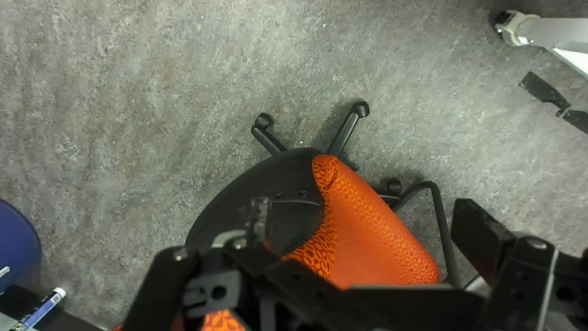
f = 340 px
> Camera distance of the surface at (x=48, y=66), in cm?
124.6 cm
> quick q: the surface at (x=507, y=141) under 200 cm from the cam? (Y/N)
Y
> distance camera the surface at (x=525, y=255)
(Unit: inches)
4.2 in
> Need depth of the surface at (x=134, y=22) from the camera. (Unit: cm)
113.7 cm
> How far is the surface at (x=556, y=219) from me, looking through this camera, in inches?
48.0 in
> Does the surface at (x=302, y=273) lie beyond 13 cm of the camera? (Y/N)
N
